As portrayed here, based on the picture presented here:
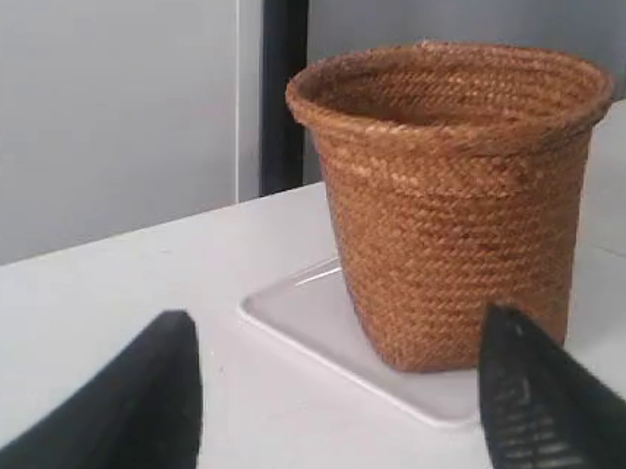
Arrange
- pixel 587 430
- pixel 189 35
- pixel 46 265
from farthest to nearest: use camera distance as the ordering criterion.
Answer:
pixel 189 35
pixel 46 265
pixel 587 430

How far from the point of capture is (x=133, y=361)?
0.098 meters

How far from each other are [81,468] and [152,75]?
1.018 m

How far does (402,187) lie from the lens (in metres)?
0.510

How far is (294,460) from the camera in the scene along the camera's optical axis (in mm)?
494

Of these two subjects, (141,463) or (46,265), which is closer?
(141,463)

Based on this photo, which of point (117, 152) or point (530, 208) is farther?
point (117, 152)

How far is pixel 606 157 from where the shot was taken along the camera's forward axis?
4.095 ft

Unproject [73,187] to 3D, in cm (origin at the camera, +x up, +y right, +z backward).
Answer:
(6.7, -34.0, -103.2)

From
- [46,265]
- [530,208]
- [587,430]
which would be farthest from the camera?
[46,265]

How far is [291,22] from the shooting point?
1150 mm

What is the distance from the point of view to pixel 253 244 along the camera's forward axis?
836mm

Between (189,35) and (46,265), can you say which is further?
(189,35)

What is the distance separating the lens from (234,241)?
843 mm

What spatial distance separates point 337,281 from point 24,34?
0.525 m

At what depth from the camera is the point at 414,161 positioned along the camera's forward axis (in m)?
0.492

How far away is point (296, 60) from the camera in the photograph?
1.181 meters

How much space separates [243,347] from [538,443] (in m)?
0.545

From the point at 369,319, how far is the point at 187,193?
2.004 feet

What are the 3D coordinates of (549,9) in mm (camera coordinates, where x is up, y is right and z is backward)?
(523, 550, -1631)

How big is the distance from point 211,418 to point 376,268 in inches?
6.47

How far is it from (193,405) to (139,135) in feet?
3.253

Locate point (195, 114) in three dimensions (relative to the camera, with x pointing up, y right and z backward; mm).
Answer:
(185, -182, -1105)
